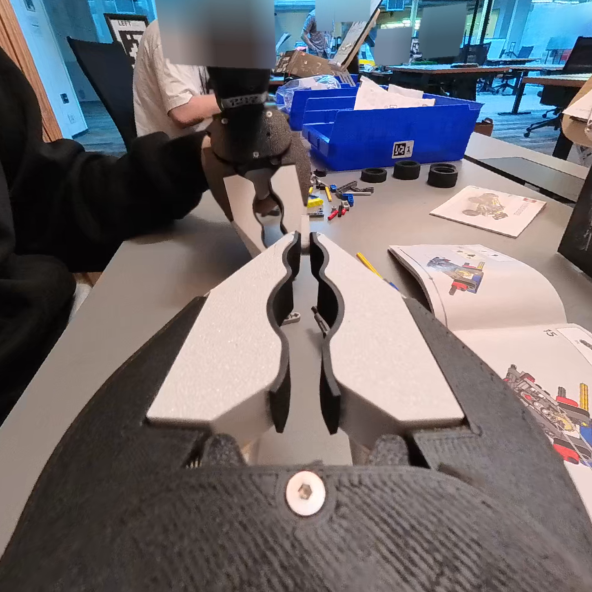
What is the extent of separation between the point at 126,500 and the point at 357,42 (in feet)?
4.902

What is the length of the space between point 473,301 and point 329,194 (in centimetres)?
29.1

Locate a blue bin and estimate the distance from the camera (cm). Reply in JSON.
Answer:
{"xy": [389, 131], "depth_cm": 54.8}

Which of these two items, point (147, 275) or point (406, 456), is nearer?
point (406, 456)

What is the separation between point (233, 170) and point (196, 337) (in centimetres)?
23.5

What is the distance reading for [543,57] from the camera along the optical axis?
4.471 m

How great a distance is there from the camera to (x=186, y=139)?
33.8 centimetres

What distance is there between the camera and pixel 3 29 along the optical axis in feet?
2.130

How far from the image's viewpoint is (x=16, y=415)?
0.210m

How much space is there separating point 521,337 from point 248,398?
238mm

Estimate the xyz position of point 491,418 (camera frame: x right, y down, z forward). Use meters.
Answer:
(0.038, 0.023, 0.066)

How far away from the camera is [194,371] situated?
0.076 m

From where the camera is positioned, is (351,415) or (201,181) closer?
(351,415)

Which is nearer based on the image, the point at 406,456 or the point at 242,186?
the point at 406,456

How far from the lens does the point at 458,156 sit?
0.611 meters

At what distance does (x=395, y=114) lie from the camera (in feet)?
1.736

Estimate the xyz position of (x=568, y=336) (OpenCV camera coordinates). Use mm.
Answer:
(194, 27, 231)

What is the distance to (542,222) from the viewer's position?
388 mm
